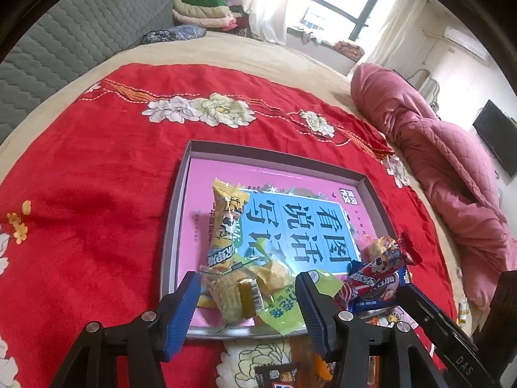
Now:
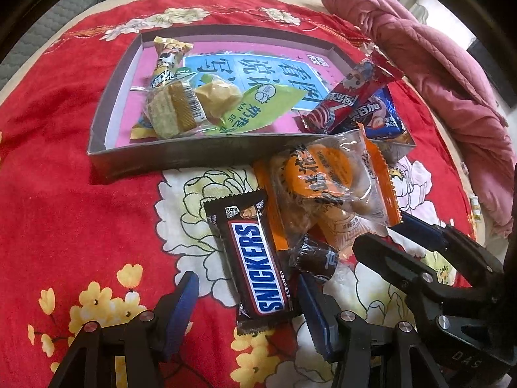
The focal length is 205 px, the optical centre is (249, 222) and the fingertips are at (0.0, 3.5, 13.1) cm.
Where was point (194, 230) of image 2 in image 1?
[245, 384]
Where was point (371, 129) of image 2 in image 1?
[382, 300]
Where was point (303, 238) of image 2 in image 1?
out of view
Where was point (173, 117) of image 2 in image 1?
[240, 310]
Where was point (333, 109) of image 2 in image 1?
[357, 288]
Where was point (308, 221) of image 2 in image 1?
[322, 383]
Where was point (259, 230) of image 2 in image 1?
out of view
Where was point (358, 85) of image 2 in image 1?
[383, 270]
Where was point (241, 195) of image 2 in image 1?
[282, 365]
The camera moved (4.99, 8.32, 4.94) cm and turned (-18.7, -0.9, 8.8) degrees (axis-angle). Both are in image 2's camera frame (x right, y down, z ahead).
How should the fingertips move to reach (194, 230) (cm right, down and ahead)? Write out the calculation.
In image 1: (245, 384)
Lens distortion: significant, but it mostly cancels in the depth
With the camera's turn undone = (245, 384) rotated by (18.7, 0.9, -8.8) degrees = (265, 294)
Disparity in x = 265 − 194 = 71 px
Pixels from centre = 265 − 249 = 16 px
Depth = (focal length × move right − pixels from centre × move ahead) ÷ disparity = (205 × 4.99 − 16 × 4.94) ÷ 71 = (1022.95 − 79.04) ÷ 71 = 943.91 ÷ 71 = 13.3 cm
Right of the camera = (x − centre x) × depth ÷ focal length = (194 − 249) × 13.3 ÷ 205 = -3.6 cm
Down from the camera = (y − centre y) × depth ÷ focal length = (230 − 222) × 13.3 ÷ 205 = 0.5 cm
From the fingertips = (right, down, depth) − fingertips = (-3.6, 0.5, 13.3) − (0.0, 3.5, 13.1) = (-3.6, -3.0, 0.2) cm
Would the fingertips close on that exact spot? no
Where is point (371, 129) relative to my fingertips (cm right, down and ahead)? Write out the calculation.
In image 1: (382, 300)
Lens distortion: too large to triangulate
Depth ≈ 14.3 cm
Right of the camera ≈ 10.7 cm
Down from the camera ≈ -8.2 cm
From the fingertips = (right, down, depth) − fingertips = (10.7, -8.2, 14.3) − (0.0, 3.5, 13.1) = (10.7, -11.7, 1.2) cm
Would the fingertips close on that exact spot? no
